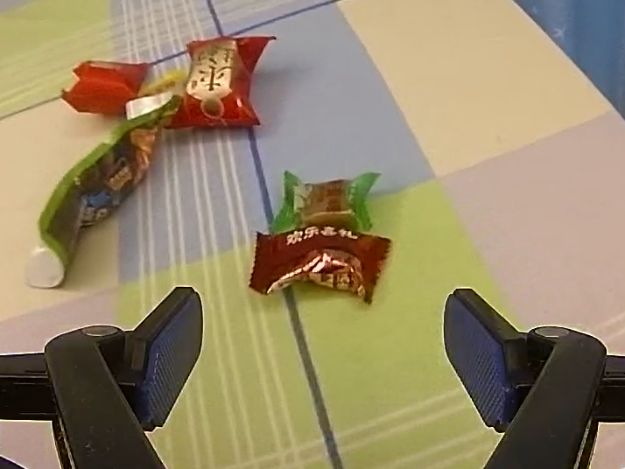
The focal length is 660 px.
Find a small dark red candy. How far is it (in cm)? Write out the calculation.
Position in the image: (326, 256)
Edge pixels: (254, 256), (382, 267)
Size in pixels = sqrt((382 - 254)**2 + (267 - 256)**2) = 128 px
Real size ~ 5.1 cm
Distance = focal length * real size / size in pixels = 660 * 5.1 / 128 = 26.3 cm
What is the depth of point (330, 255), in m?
0.250
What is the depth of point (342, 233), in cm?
25.9
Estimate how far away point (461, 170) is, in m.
0.292
